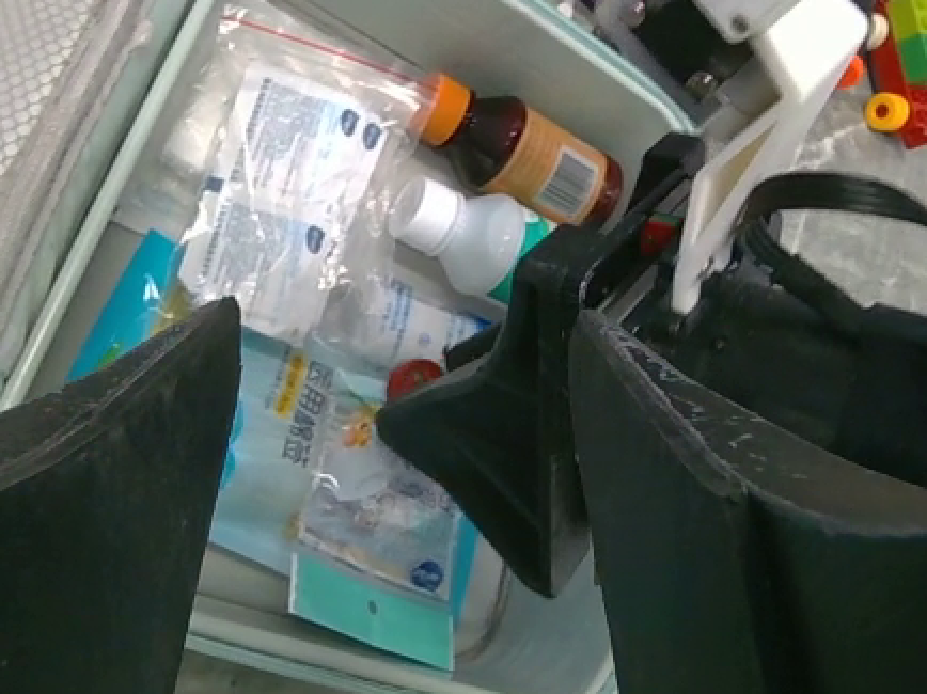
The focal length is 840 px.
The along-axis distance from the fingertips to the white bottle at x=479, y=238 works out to 0.134 meters.
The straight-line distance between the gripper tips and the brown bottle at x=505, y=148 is 0.221 meters.
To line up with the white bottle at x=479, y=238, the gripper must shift right.
